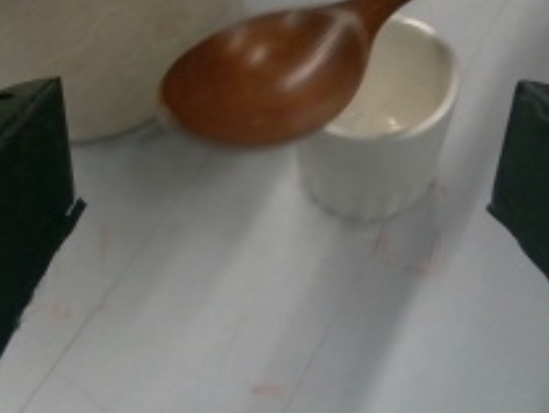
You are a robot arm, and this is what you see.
Tell me the distance between the wooden spoon at (269, 74) and the spot at pixel (424, 17). Use cm. Just the number. 18.8
Which lies at a shorter distance from the camera: the wooden spoon at (269, 74) or the spot at pixel (526, 177)? spot at pixel (526, 177)
depth from camera for the spot at pixel (290, 198)
Use cm. Just the number. 26.9
Checking: how far is the spot at pixel (487, 119) from my camera right now (cm)? Just the number. 27.8
Report the depth value at the spot at pixel (61, 130). Use cm. Just the number. 9.8
Depth to the spot at pixel (387, 403), please. Use cm. Just the number. 22.4
Nearer to camera: the spot at pixel (290, 103), or the spot at pixel (424, 17)? spot at pixel (290, 103)
how far is the spot at pixel (290, 198) from the spot at pixel (290, 103) in real life
Use cm. Just the number. 11.6
